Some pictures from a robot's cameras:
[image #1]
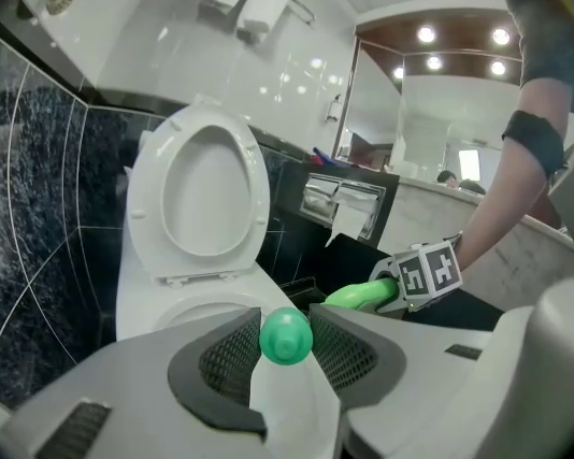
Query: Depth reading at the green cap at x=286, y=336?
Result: about 3.7 inches
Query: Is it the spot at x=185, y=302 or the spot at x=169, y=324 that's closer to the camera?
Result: the spot at x=169, y=324
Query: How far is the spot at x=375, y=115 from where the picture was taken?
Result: about 37.4 inches
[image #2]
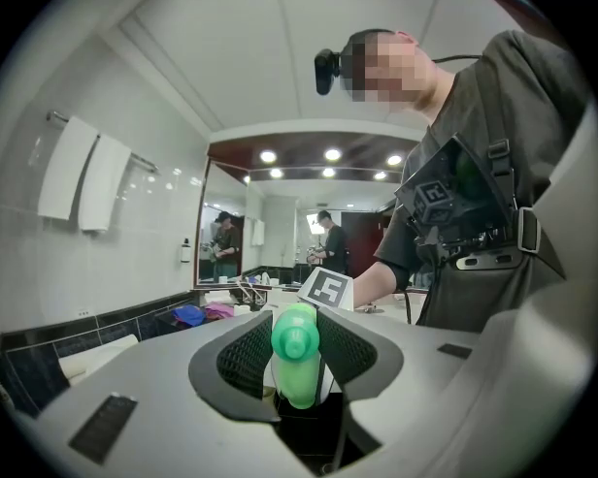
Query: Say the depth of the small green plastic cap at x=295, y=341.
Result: about 3.3 inches
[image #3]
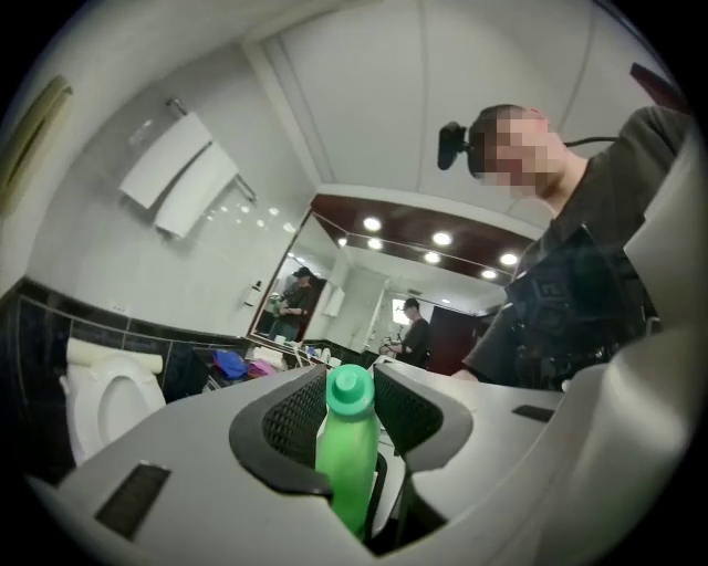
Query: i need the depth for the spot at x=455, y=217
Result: about 35.2 inches
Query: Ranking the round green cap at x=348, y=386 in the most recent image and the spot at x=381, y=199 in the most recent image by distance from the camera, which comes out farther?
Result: the spot at x=381, y=199 in the most recent image
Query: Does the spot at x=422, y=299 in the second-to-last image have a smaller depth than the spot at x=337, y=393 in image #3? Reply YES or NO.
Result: NO
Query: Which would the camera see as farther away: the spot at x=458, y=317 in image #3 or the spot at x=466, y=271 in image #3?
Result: the spot at x=458, y=317 in image #3
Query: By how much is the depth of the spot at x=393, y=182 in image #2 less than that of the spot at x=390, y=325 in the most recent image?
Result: 47.4 inches
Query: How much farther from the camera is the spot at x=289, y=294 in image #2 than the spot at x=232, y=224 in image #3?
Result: 14.8 inches
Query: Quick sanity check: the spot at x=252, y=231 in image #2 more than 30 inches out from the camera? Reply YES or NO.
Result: YES
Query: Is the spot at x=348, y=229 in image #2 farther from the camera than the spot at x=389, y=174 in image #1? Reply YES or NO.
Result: YES
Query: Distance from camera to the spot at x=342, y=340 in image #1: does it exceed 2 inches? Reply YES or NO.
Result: YES
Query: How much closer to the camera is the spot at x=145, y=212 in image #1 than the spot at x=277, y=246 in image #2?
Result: 88.1 inches
